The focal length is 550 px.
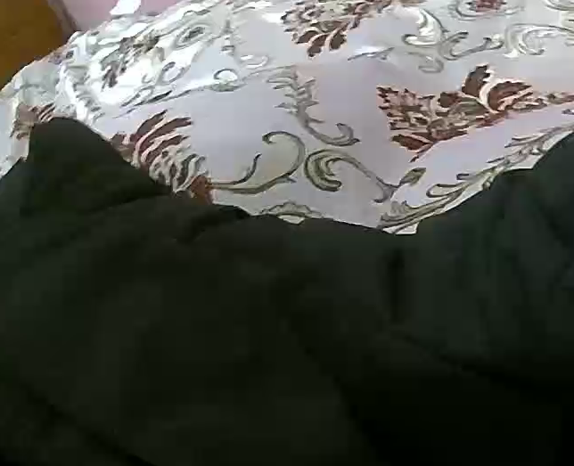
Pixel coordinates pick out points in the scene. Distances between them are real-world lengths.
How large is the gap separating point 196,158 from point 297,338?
302 millimetres

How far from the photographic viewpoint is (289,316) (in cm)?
13.3

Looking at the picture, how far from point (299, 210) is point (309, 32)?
1.266 ft

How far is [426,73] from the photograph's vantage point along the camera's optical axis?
509mm

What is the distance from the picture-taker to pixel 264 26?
71.1 cm

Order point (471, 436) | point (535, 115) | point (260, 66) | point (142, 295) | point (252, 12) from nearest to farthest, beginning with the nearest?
point (471, 436)
point (142, 295)
point (535, 115)
point (260, 66)
point (252, 12)

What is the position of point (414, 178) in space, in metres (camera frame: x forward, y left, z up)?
(0.362, -0.083, 0.038)

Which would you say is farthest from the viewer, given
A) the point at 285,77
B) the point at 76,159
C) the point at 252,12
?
the point at 252,12

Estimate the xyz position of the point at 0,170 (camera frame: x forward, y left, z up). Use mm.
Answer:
(914, 530, 149)

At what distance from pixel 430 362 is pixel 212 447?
0.054m

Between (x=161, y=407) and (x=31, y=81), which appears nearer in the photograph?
(x=161, y=407)

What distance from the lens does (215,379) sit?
0.422 ft

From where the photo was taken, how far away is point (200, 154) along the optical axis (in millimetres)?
414

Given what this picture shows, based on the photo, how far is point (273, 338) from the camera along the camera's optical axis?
0.131 m

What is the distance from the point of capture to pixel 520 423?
10.5 centimetres

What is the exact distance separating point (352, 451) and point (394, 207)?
254mm

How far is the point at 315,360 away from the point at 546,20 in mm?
519

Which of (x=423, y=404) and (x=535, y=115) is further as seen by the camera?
(x=535, y=115)

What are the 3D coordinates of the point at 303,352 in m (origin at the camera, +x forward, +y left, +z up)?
(0.128, -0.004, -0.028)

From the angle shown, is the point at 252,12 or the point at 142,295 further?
the point at 252,12

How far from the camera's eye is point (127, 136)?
474mm

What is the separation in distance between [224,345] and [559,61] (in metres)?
0.456

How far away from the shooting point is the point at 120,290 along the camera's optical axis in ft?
0.505
